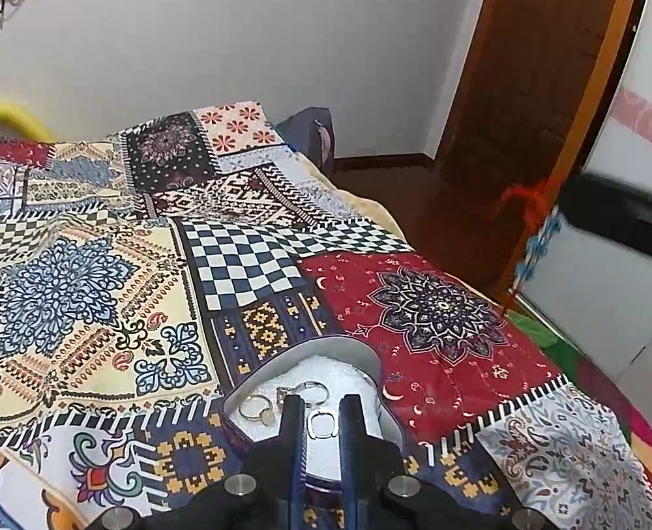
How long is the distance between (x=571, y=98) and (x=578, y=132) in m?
0.680

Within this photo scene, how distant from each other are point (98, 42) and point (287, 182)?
941 mm

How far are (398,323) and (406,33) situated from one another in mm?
1751

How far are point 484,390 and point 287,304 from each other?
0.157m

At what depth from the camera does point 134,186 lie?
56.2 cm

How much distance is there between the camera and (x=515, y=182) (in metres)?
1.719

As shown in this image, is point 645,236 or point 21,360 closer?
point 645,236

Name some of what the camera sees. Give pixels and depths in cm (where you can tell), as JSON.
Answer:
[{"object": "purple heart-shaped box", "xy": [377, 370], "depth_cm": 22.8}, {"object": "patchwork bedspread", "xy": [77, 292], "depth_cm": 25.9}, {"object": "small silver ring", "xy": [323, 424]}]

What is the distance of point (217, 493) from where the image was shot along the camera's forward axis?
71mm

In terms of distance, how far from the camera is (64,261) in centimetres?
28.5

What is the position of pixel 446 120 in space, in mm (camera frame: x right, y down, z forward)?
(645, -792, 2011)

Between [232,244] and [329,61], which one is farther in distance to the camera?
[329,61]

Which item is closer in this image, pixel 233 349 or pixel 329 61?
pixel 233 349

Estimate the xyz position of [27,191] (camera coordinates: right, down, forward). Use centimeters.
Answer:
(-38.7, -10.7, 41.0)

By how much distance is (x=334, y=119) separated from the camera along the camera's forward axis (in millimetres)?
1717

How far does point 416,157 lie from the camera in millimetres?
2170

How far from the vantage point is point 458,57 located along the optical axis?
1811 millimetres

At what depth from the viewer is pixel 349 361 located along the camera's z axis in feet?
0.789
